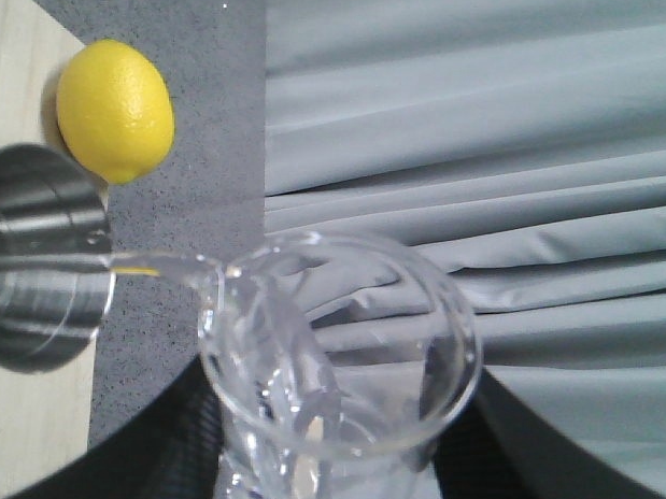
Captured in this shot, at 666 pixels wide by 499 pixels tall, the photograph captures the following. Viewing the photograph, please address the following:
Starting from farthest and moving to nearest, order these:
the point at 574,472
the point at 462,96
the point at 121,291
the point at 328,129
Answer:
1. the point at 328,129
2. the point at 462,96
3. the point at 121,291
4. the point at 574,472

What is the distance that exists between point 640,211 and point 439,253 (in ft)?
0.724

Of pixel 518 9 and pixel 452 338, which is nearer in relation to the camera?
pixel 452 338

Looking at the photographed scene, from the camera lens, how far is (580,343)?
568 mm

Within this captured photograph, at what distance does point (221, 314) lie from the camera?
0.256 feet

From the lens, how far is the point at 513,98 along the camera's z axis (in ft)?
2.142

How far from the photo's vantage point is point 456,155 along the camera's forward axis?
679 millimetres

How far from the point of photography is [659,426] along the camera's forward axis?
1.763 ft

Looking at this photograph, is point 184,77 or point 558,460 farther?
point 184,77

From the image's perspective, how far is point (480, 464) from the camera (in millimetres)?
85

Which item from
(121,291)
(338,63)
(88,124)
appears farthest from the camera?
(338,63)

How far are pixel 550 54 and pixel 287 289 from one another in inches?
28.92

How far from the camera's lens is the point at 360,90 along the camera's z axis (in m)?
0.754

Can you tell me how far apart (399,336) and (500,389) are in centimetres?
2.9

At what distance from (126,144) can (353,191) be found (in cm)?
42.7

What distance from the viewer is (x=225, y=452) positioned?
10.5cm

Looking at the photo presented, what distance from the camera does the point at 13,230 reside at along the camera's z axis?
0.120 metres

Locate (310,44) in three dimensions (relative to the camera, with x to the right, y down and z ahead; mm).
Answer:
(-33, -302, 772)

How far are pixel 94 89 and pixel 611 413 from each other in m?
0.551

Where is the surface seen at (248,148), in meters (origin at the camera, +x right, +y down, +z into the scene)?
(-0.110, -0.130, 0.678)

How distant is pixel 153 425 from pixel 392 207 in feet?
1.934

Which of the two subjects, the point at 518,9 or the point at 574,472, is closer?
the point at 574,472

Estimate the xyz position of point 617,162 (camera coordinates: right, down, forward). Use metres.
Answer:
(0.322, -0.098, 0.598)
